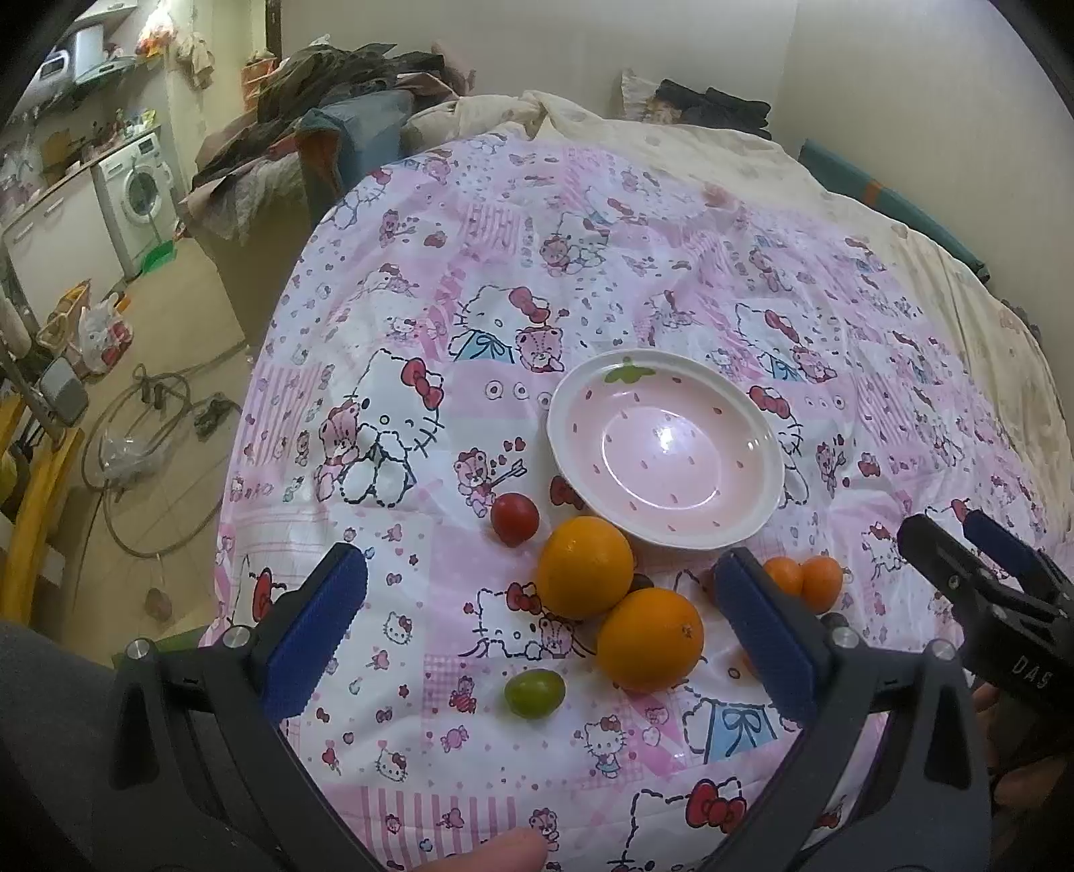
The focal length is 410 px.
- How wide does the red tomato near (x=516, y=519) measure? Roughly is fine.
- 3 cm
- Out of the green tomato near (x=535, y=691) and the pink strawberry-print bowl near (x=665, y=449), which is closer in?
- the green tomato
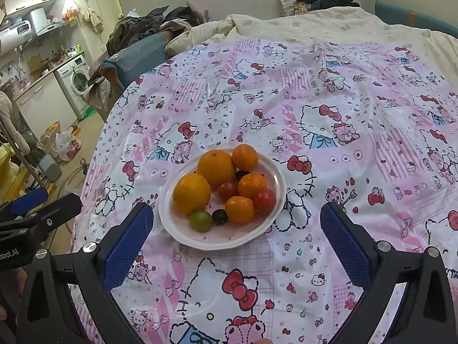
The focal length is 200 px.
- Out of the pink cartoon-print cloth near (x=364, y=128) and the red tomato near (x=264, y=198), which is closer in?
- the red tomato
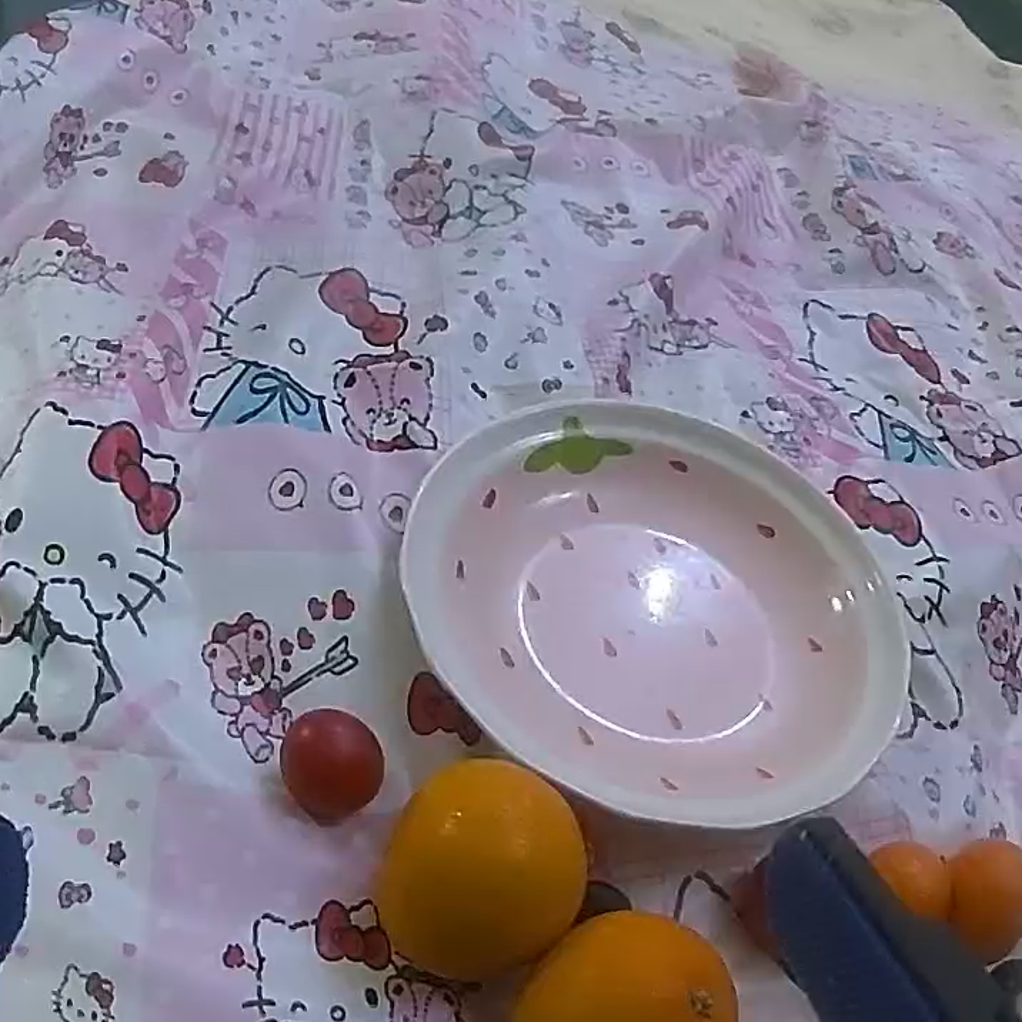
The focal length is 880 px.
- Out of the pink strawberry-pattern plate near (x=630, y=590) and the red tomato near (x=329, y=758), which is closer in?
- the red tomato
